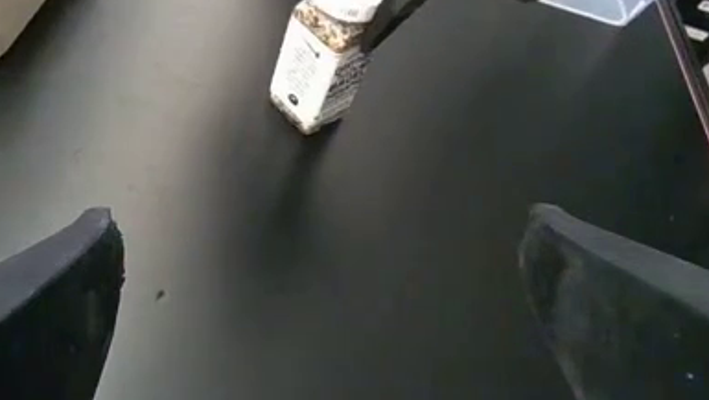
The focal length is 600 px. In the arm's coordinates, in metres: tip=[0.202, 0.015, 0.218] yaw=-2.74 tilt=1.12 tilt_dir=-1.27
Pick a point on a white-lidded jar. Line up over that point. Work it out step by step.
White-lidded jar: pixel (325, 45)
Going straight down, the gripper lands: below the image
Offset right in the image ≈ 0.046 m
Offset up in the image ≈ 0.208 m
Image right, in the arm's axes = (cos(yaw), sin(yaw)) = (cos(-2.74), sin(-2.74)) = (-0.920, -0.391)
Image up, in the arm's axes = (-sin(yaw), cos(yaw)) = (0.391, -0.920)
Move = offset right × image right + offset up × image up = 0.046 × (-0.920, -0.391) + 0.208 × (0.391, -0.920) = (0.039, -0.209) m
Target = tip + move = (0.202, 0.015) + (0.039, -0.209) = (0.241, -0.194) m
Distance to move = √(0.039² + (-0.209)²) = 0.213 m
Lined up before the move (within 0.02 m)? 0.213 ≥ 0.02, so no
